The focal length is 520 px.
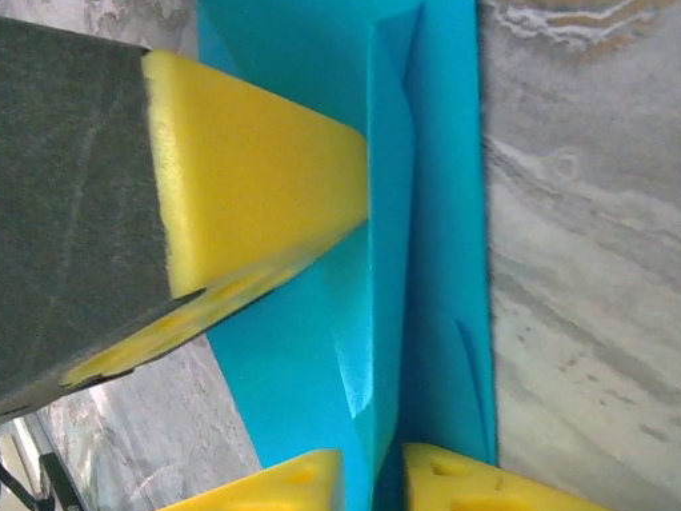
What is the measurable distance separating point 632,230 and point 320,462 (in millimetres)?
57

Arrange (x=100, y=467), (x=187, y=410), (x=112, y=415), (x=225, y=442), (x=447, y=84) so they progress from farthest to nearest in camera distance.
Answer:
(x=100, y=467) > (x=112, y=415) > (x=187, y=410) > (x=225, y=442) > (x=447, y=84)

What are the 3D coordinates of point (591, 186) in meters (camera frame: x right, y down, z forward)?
(0.034, -0.009, 0.068)

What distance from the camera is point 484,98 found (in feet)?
0.262

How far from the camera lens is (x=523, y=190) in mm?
76

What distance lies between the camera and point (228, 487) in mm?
75

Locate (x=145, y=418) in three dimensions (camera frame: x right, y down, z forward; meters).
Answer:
(-0.081, 0.068, 0.219)

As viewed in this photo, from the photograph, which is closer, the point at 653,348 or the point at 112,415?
the point at 653,348

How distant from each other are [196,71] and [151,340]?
45 mm

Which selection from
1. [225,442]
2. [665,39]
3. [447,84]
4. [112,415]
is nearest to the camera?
[665,39]

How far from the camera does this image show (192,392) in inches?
7.05

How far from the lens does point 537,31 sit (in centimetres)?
7.2

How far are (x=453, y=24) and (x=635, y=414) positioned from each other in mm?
62

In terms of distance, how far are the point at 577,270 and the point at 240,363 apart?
9.5 cm

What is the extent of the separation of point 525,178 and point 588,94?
1.4 cm

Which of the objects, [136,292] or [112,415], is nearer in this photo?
[136,292]

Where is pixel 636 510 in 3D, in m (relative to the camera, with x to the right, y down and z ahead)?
(0.040, 0.034, 0.066)

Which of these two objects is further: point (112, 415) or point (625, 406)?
point (112, 415)

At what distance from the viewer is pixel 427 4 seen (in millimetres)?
83

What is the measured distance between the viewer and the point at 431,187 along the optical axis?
0.087m

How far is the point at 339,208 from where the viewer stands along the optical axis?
87 millimetres

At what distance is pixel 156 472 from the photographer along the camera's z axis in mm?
217
